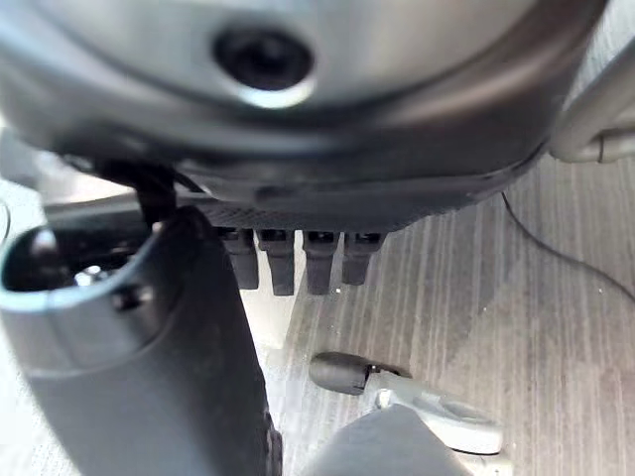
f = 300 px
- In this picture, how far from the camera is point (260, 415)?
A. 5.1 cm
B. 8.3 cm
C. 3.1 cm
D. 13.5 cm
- B
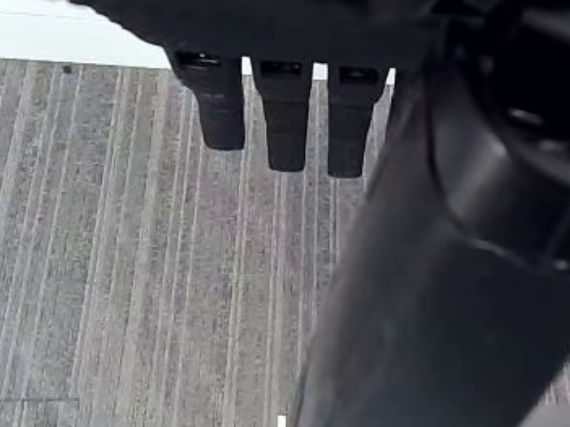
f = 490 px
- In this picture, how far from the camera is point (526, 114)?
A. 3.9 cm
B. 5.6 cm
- B
